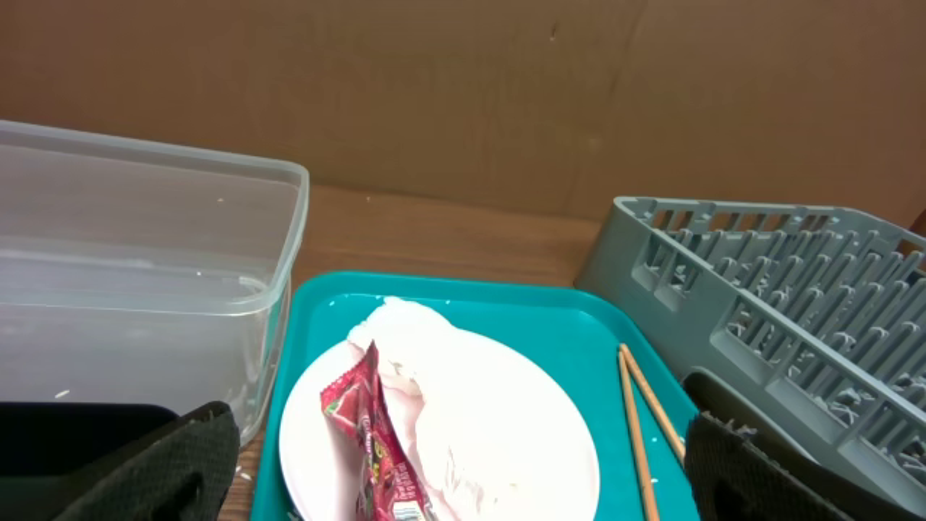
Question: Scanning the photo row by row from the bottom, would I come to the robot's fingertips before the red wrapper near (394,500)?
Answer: No.

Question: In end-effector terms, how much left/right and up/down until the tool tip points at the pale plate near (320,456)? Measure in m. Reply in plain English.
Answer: The planar move that aligns the end effector with the pale plate near (320,456) is 0.079m left and 0.139m down.

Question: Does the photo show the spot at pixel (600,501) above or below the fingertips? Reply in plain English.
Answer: In the photo, the spot at pixel (600,501) is below the fingertips.

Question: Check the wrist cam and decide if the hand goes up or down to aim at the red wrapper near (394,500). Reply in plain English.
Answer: Pointing the TCP at the red wrapper near (394,500) means moving it in the image down.

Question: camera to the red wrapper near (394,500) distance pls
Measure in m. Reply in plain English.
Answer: Measured from the camera, the red wrapper near (394,500) is 0.225m away.

